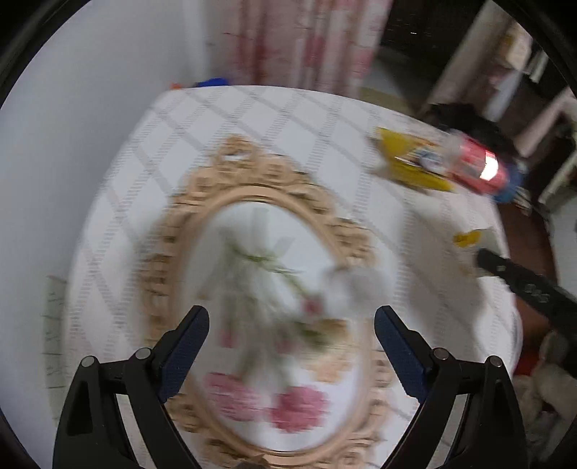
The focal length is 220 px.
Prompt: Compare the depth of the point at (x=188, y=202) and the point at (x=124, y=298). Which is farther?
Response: the point at (x=188, y=202)

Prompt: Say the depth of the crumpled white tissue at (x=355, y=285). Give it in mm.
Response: roughly 178 millimetres

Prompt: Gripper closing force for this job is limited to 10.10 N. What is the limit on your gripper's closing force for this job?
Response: 10.10 N

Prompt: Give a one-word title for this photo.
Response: Tabletop

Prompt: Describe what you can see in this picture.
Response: Your dark gripper fingers are over a table covered with a floral cloth bearing an ornate oval frame design, with a crumpled white item, a yellow packet and a red can on it.

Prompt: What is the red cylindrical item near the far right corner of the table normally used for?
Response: It looks like a can, which is normally used to hold a drink.

